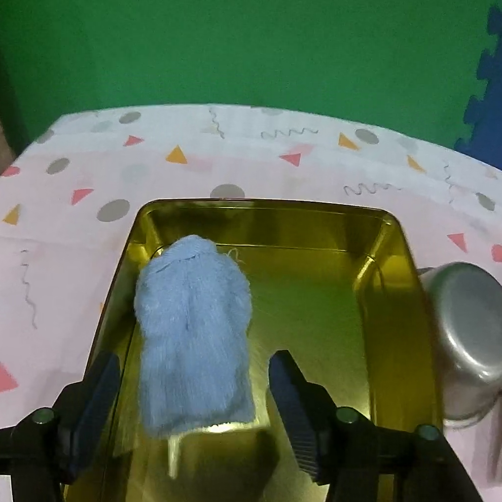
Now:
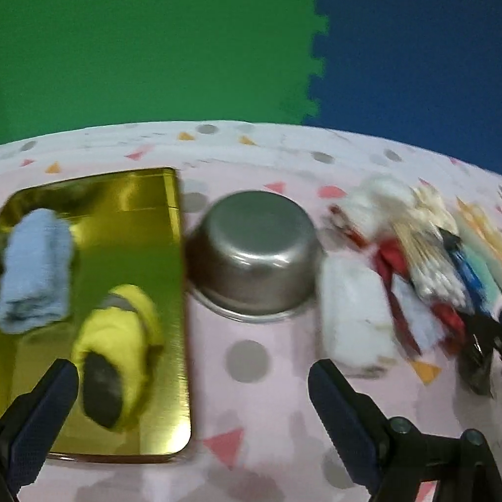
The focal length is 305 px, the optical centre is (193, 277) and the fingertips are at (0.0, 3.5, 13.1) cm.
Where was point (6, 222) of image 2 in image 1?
[134, 247]
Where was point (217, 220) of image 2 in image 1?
[451, 306]
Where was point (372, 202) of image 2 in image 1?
out of view
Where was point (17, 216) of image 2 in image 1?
[151, 240]
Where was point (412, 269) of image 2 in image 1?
out of view
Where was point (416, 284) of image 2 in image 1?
out of view
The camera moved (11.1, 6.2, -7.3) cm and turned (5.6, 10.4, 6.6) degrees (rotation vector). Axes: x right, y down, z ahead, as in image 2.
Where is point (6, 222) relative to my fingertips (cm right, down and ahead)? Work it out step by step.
Match in image 1: (134, 247)
Lens distortion: too large to triangulate
Depth ≈ 25.2 cm
Right of the camera ≈ -18.1 cm
Down from the camera ≈ -5.3 cm
Offset = (right, down, depth) − fingertips = (-18.1, -5.3, 25.2) − (0.0, 3.5, 13.1) = (-18.1, -8.8, 12.1) cm
Between the fingers? no
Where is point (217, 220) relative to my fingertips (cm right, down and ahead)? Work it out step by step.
Match in image 1: (451, 306)
Lens distortion: too large to triangulate
Depth ≈ 23.0 cm
Right of the camera = (x − centre x) × depth / focal length = (217 − 193) × 23.0 / 305 = 1.8 cm
Down from the camera = (y − centre y) × depth / focal length = (220 − 277) × 23.0 / 305 = -4.3 cm
Offset = (right, down, depth) − fingertips = (1.8, -4.3, 23.0) − (0.0, 3.5, 13.1) = (1.8, -7.8, 9.9) cm
Between the fingers? no
